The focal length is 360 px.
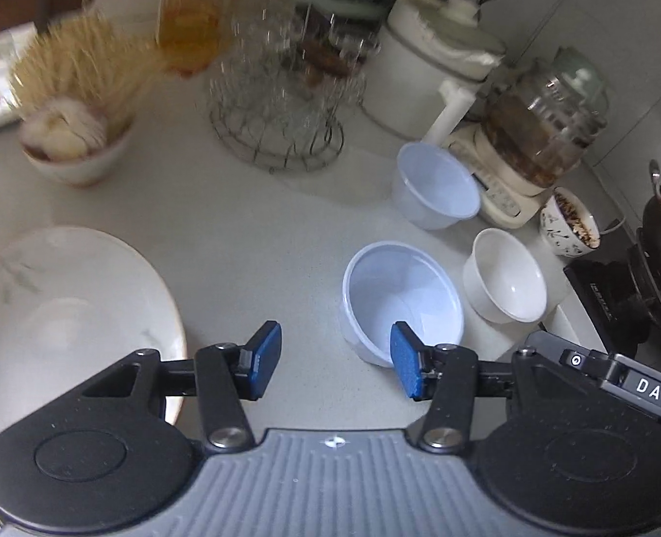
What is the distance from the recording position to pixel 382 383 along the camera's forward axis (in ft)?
1.02

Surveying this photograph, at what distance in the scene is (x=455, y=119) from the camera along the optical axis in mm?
411

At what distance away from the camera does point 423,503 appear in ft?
0.15

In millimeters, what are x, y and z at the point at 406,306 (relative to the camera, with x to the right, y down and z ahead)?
(76, 38, 358)

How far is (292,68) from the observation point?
30.1 centimetres

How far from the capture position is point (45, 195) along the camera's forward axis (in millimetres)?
270

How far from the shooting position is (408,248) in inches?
13.26

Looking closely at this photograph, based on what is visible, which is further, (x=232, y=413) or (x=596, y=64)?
(x=596, y=64)

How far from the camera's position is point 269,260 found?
333 millimetres

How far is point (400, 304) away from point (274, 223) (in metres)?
0.15

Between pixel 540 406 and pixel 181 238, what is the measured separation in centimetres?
30.9

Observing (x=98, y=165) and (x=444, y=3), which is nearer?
(x=98, y=165)

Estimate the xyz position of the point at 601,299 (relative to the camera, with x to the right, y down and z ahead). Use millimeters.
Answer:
(463, 61, 501)

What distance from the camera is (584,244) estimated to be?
1.489 feet

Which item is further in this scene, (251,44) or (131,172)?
(131,172)

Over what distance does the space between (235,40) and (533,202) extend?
47.4 centimetres

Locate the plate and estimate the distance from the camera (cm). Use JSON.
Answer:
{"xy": [56, 324], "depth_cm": 22.3}

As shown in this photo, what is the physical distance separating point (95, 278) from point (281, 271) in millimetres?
165
